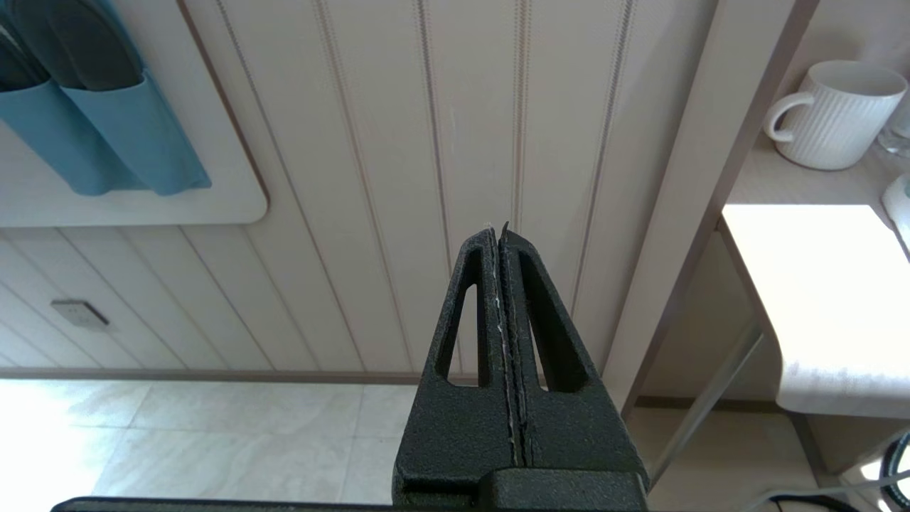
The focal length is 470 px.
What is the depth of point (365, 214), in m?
0.73
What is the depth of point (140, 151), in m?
0.60
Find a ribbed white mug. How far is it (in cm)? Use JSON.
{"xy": [848, 97], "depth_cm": 45.1}
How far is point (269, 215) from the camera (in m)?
0.74
